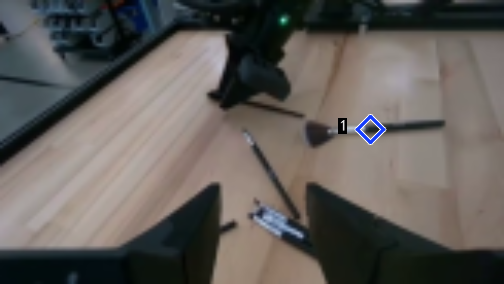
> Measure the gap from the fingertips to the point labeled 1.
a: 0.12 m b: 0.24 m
b
